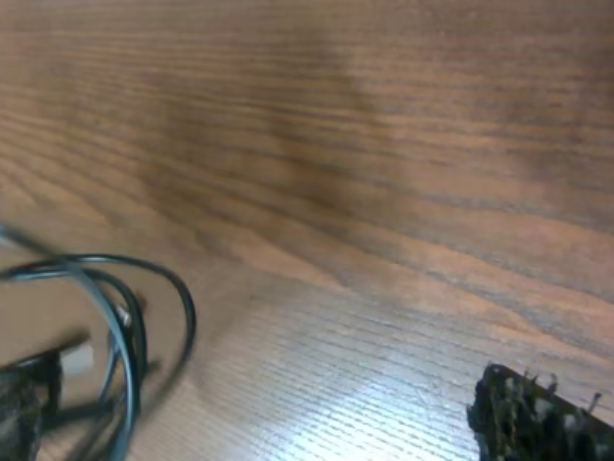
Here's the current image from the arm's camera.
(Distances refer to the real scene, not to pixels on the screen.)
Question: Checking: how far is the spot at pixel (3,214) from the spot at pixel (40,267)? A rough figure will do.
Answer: Approximately 71 millimeters.

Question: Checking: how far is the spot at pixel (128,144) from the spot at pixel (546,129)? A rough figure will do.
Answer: Approximately 247 millimeters.

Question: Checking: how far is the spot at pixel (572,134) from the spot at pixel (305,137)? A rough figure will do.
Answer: Approximately 121 millimeters.

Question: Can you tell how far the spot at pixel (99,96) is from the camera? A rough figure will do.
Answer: Approximately 346 millimeters.

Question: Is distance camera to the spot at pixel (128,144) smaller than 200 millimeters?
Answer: No.

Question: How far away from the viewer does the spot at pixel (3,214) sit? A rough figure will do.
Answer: Approximately 387 millimeters.

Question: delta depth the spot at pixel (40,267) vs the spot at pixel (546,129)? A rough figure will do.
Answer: Approximately 141 millimeters.

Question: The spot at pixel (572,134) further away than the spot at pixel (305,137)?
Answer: No.

